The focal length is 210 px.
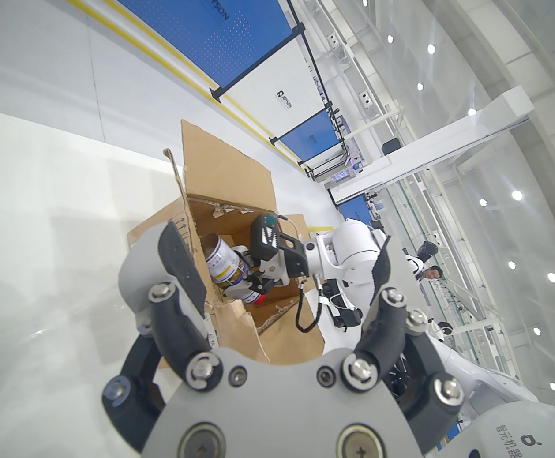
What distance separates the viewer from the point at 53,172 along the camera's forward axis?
31.2 centimetres

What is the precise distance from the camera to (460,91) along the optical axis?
4298 mm

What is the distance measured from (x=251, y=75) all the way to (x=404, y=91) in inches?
186.59

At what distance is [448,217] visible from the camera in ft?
17.851

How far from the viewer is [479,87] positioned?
394.7cm

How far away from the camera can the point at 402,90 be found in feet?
16.540

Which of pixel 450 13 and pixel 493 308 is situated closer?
pixel 450 13

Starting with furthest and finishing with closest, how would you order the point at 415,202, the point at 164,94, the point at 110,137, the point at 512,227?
the point at 415,202, the point at 512,227, the point at 164,94, the point at 110,137

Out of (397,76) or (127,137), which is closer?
(127,137)

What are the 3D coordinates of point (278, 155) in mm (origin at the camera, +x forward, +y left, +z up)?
(3866, -24, 1351)

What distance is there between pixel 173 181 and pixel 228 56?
86.45 inches

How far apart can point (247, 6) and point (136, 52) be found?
96.9 cm

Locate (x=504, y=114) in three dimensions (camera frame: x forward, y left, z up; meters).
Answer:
(3.362, -4.162, 2.104)

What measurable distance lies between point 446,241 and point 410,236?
0.891 meters

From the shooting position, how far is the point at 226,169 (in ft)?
1.369

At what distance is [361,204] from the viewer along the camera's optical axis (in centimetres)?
627.6

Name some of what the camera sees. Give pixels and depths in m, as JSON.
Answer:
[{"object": "can", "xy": [223, 259], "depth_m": 0.354}]

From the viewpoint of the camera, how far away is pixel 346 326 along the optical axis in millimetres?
2847
